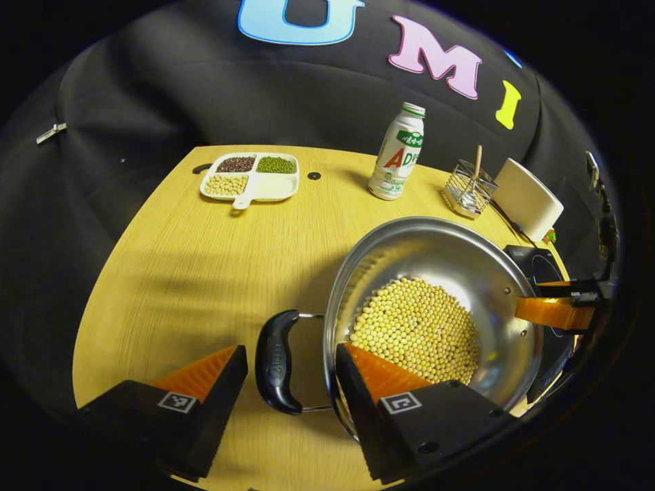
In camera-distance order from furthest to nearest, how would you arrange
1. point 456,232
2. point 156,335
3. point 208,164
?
1. point 208,164
2. point 456,232
3. point 156,335

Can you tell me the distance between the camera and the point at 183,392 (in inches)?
2.41

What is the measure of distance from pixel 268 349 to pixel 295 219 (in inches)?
8.76

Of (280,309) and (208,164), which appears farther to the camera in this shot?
(208,164)

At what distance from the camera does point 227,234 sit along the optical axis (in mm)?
253

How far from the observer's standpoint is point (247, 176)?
12.77 inches

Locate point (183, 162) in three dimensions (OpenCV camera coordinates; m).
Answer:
(-0.299, -0.207, 0.361)

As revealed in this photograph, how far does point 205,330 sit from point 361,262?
15.9 centimetres

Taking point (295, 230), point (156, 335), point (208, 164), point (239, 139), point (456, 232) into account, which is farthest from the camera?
point (239, 139)

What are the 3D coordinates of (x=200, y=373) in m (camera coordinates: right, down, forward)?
(-0.065, 0.079, 0.083)

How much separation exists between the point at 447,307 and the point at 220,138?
62.2 centimetres

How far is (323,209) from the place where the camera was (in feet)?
1.08

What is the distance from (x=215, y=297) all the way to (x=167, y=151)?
0.53 m

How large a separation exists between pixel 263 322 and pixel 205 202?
22.3cm

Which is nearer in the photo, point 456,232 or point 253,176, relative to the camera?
point 456,232

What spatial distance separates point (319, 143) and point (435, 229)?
470 millimetres

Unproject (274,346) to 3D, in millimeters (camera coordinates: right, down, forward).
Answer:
(-27, 64, 106)

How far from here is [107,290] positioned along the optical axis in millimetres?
148

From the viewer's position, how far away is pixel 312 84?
1.343 ft

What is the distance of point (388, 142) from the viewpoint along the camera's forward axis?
31.4 cm

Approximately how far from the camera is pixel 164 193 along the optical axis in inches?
11.08

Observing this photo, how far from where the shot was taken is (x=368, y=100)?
46.8cm
